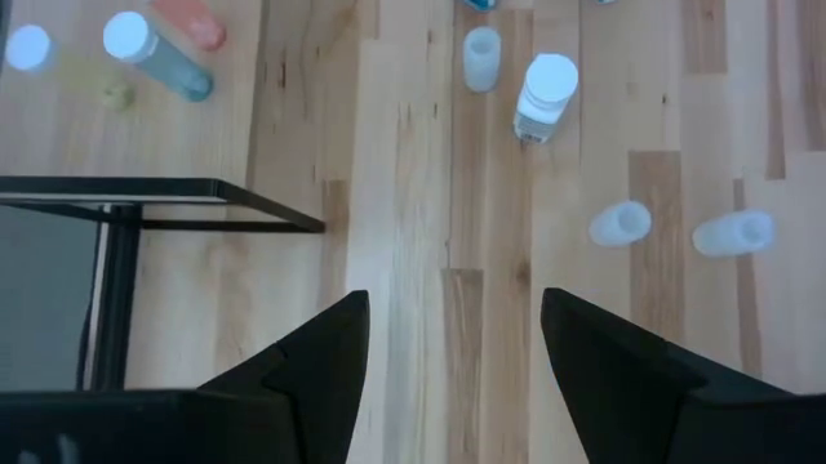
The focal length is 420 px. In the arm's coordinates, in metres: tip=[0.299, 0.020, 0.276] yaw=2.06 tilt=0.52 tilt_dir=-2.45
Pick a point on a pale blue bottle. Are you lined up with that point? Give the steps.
Pale blue bottle: pixel (136, 44)
Where the gripper would land: (465, 305)
Error right in the image ≈ -0.171 m
Error up in the image ≈ 0.140 m
Image right, in the arm's axes = (cos(yaw), sin(yaw)) = (cos(2.06), sin(2.06)) = (-0.470, 0.883)
Image up, in the arm's axes = (-sin(yaw), cos(yaw)) = (-0.883, -0.470)
Move = error right · image right + error up · image up = -0.171 · (-0.470, 0.883) + 0.140 · (-0.883, -0.470) = (-0.043, -0.217) m
Goal = tip + move = (0.299, 0.020) + (-0.043, -0.217) = (0.256, -0.197) m
Distance to move = √((-0.043)² + (-0.217)²) = 0.221 m
Lined up (within 0.02 m)? 0.221 ≥ 0.02, so no
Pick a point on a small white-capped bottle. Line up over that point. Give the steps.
Small white-capped bottle: pixel (551, 76)
Where the gripper would land: (465, 305)
Error right in the image ≈ 0.071 m
Error up in the image ≈ 0.174 m
Image right, in the arm's axes = (cos(yaw), sin(yaw)) = (cos(2.06), sin(2.06)) = (-0.470, 0.883)
Image up, in the arm's axes = (-sin(yaw), cos(yaw)) = (-0.883, -0.470)
Move = error right · image right + error up · image up = 0.071 · (-0.470, 0.883) + 0.174 · (-0.883, -0.470) = (-0.187, -0.019) m
Goal = tip + move = (0.299, 0.020) + (-0.187, -0.019) = (0.112, 0.001) m
Distance to move = √((-0.187)² + (-0.019)²) = 0.188 m
Lined up already (within 0.02 m)? 0.188 ≥ 0.02, so no
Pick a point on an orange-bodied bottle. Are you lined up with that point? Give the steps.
Orange-bodied bottle: pixel (199, 31)
Where the gripper would land: (465, 305)
Error right in the image ≈ -0.168 m
Error up in the image ≈ 0.179 m
Image right, in the arm's axes = (cos(yaw), sin(yaw)) = (cos(2.06), sin(2.06)) = (-0.470, 0.883)
Image up, in the arm's axes = (-sin(yaw), cos(yaw)) = (-0.883, -0.470)
Move = error right · image right + error up · image up = -0.168 · (-0.470, 0.883) + 0.179 · (-0.883, -0.470) = (-0.079, -0.232) m
Goal = tip + move = (0.299, 0.020) + (-0.079, -0.232) = (0.220, -0.212) m
Distance to move = √((-0.079)² + (-0.232)²) = 0.245 m
Lined up (within 0.02 m)? 0.245 ≥ 0.02, so no
